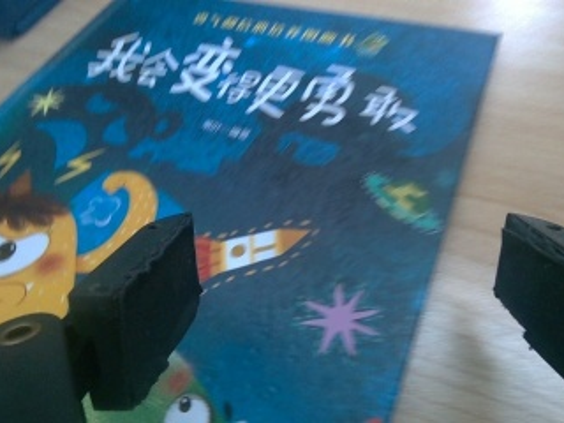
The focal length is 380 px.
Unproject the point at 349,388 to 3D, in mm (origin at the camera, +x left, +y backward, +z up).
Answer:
(-19, -104, -49)

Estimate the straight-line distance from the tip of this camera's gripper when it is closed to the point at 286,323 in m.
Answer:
0.032

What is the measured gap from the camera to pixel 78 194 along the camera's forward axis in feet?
0.523

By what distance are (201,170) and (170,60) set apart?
3.02 inches

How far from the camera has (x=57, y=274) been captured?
0.463 feet

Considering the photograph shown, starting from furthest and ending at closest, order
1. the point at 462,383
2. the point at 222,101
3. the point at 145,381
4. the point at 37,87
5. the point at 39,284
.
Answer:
1. the point at 37,87
2. the point at 222,101
3. the point at 39,284
4. the point at 462,383
5. the point at 145,381

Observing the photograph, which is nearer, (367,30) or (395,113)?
(395,113)

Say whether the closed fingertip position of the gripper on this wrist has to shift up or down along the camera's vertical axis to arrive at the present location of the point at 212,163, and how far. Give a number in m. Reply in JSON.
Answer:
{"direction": "up", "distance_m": 0.026}

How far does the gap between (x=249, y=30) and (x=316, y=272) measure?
0.455ft

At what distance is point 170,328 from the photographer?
8.0cm

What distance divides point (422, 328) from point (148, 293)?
0.085 metres

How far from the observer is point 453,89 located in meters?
0.154

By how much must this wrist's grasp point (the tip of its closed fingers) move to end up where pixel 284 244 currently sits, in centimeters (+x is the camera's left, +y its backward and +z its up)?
(1.7, -1.9, -0.5)

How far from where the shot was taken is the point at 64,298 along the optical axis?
5.32 inches

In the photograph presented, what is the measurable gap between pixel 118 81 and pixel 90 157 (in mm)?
48

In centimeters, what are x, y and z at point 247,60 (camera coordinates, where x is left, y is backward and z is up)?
(1.6, -18.6, 7.3)

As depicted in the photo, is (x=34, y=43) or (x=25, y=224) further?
(x=34, y=43)

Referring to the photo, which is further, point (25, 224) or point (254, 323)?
point (25, 224)

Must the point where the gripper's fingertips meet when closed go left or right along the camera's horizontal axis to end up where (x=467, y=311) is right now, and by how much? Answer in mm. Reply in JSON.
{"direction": "right", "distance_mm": 42}

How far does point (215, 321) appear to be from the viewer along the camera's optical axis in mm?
121

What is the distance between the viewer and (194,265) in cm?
9.1

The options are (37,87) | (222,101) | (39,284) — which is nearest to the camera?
(39,284)

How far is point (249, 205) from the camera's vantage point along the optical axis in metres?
0.142

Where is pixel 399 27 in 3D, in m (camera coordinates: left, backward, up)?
(-0.057, -0.181, 0.090)

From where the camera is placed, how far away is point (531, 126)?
5.84 inches

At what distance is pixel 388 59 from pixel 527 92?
0.204 ft

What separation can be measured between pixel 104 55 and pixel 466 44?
182mm
